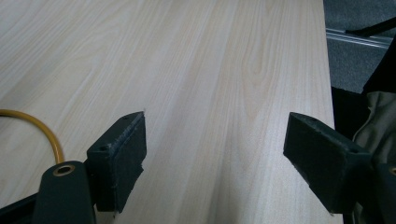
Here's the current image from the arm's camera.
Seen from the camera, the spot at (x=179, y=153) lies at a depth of 6 in.
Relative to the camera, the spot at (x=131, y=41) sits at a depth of 9 in.
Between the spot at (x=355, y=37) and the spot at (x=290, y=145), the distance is 59 in.
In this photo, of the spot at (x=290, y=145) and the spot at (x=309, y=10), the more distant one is the spot at (x=309, y=10).
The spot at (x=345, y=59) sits 44 in from the camera.
